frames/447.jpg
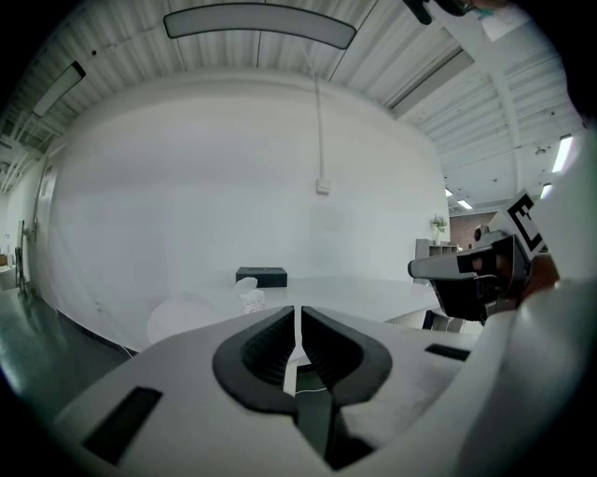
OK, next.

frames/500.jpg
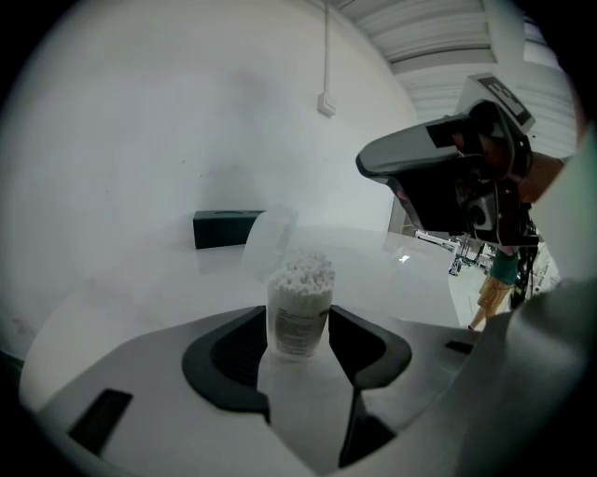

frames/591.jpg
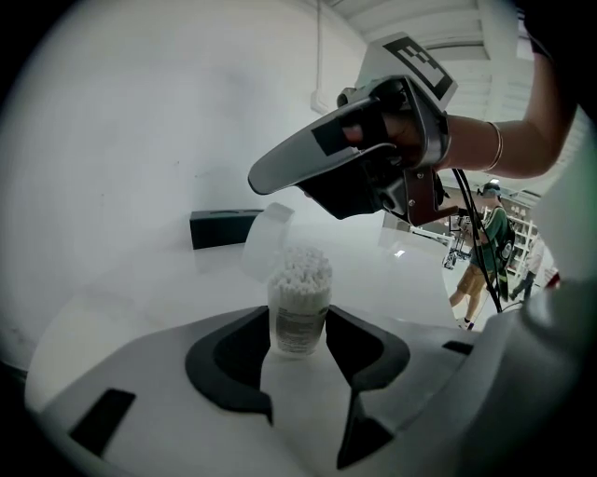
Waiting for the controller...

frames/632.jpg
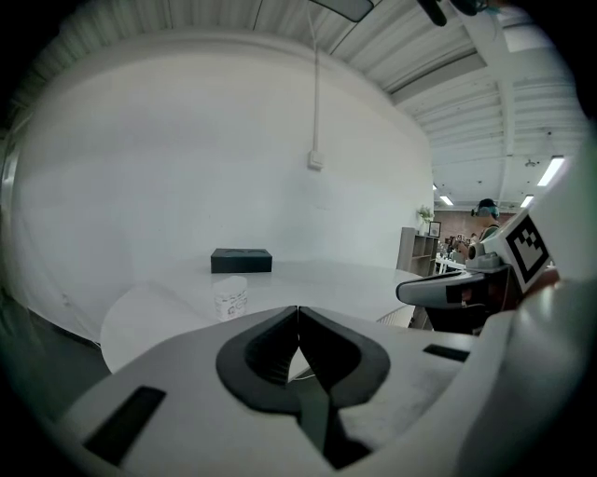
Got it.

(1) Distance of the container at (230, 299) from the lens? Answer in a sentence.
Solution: The container at (230, 299) lies at roughly 24.2 cm from the camera.
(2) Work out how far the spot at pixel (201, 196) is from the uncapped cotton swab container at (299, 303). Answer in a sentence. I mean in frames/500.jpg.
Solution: The spot at pixel (201, 196) and the uncapped cotton swab container at (299, 303) sit about 43.6 cm from each other.
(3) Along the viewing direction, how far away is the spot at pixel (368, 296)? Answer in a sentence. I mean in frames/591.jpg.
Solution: The spot at pixel (368, 296) lies at roughly 17.9 cm from the camera.
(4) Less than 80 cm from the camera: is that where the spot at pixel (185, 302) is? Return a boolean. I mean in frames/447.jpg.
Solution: True
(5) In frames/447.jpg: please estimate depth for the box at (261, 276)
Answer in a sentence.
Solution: The estimated depth of the box at (261, 276) from the camera is 62.3 cm.
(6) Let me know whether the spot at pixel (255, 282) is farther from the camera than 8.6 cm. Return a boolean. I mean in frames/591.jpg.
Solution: True
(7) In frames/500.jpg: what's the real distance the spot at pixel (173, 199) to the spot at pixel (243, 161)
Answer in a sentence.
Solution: Taking depth into account, the spot at pixel (173, 199) and the spot at pixel (243, 161) are 24.0 cm apart.
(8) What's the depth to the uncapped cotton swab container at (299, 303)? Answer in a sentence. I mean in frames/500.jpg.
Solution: From where the picture was taken, the uncapped cotton swab container at (299, 303) is about 7.4 cm away.
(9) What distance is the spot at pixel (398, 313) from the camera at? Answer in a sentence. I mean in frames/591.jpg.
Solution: The distance from the camera to the spot at pixel (398, 313) is 14.6 cm.
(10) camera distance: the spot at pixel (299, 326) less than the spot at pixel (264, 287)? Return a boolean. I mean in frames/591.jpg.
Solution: True
